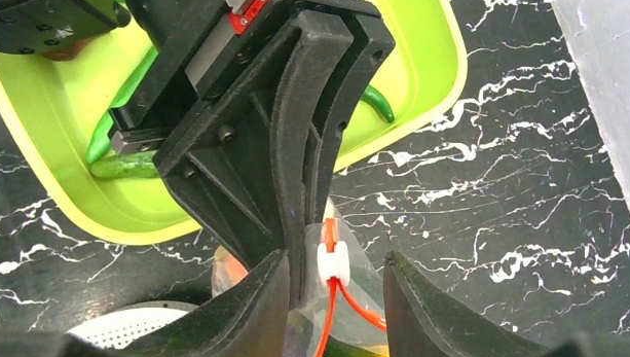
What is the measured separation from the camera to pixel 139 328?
31.4 centimetres

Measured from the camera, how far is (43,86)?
0.383 m

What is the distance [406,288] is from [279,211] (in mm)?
81

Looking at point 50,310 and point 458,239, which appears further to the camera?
point 458,239

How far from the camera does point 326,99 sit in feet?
0.551

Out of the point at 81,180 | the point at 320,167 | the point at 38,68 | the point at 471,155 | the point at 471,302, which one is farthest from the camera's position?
the point at 471,155

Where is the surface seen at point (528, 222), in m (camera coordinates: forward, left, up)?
(0.464, -0.231, -0.047)

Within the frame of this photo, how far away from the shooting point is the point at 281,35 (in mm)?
140

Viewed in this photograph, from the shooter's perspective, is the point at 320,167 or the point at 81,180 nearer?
the point at 320,167

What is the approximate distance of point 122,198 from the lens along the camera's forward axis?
38.3 centimetres

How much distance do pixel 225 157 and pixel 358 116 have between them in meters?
0.279

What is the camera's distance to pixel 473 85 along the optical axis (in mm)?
482

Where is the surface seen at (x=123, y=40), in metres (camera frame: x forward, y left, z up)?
(0.414, 0.171, 0.123)

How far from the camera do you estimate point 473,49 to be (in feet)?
1.608

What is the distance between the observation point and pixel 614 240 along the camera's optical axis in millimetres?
482

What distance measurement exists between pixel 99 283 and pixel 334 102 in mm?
303

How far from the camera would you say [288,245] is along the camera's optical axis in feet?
0.573

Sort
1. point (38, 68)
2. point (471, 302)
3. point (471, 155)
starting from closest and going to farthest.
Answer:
1. point (38, 68)
2. point (471, 302)
3. point (471, 155)

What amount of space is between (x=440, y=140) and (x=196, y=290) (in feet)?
0.921

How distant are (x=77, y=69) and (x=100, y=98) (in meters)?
0.032

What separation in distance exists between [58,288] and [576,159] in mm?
534

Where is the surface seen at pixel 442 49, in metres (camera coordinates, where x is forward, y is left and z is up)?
(0.410, -0.118, 0.119)

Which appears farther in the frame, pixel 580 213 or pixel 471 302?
pixel 580 213
